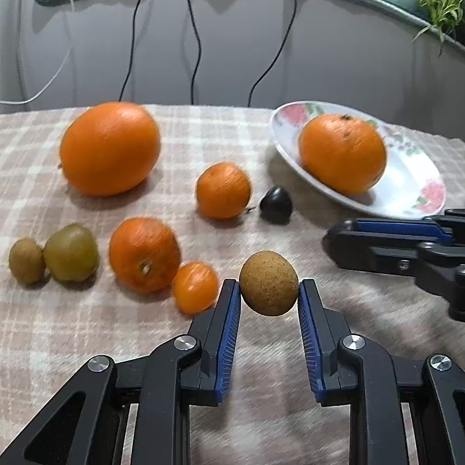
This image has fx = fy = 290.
closer: the white flowered plate or the smaller orange at 195,284 = The smaller orange
the small tan speckled fruit at 268,279 real width = 0.024 meters
distance between the white flowered plate at 411,191 and the small tan speckled fruit at 268,279 = 0.203 meters
